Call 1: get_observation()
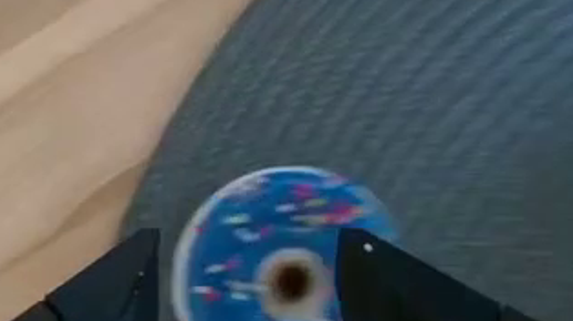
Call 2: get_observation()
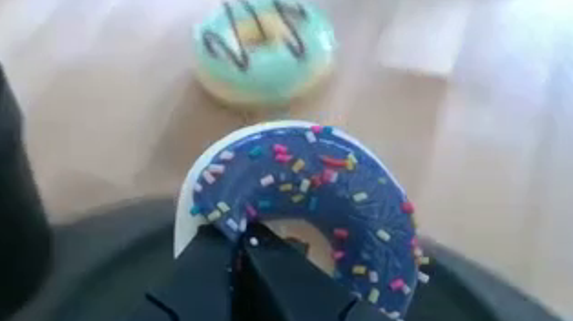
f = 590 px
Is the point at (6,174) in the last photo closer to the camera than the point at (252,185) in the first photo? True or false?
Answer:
false
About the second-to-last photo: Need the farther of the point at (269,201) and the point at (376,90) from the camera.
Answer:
the point at (376,90)
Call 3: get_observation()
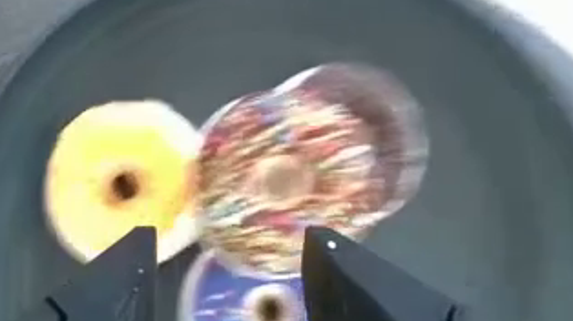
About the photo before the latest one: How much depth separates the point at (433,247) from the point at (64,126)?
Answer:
~65 millimetres
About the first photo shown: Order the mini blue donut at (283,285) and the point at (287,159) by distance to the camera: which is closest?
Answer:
the mini blue donut at (283,285)
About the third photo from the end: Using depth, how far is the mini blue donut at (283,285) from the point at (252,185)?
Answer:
~22 millimetres
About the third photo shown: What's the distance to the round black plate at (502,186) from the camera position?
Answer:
~206 millimetres
